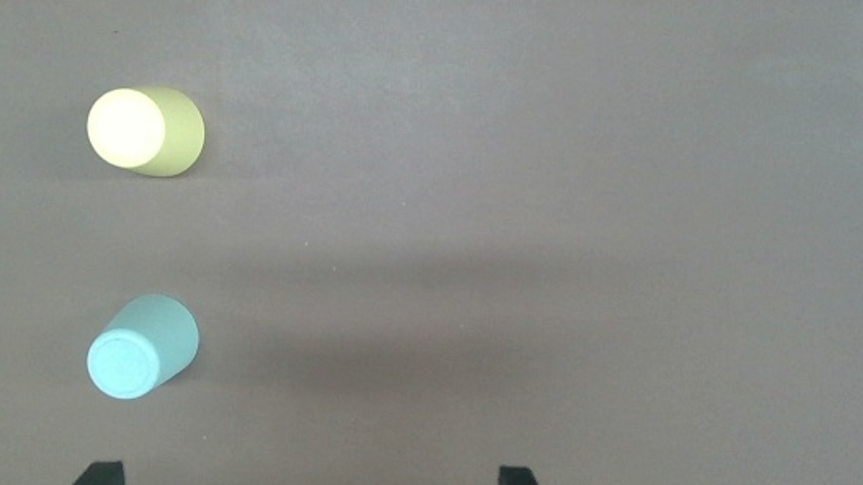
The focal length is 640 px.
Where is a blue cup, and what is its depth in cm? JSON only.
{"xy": [147, 345], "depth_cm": 48.1}
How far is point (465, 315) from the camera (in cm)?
56.2
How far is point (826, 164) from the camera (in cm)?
54.1
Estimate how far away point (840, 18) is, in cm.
52.4
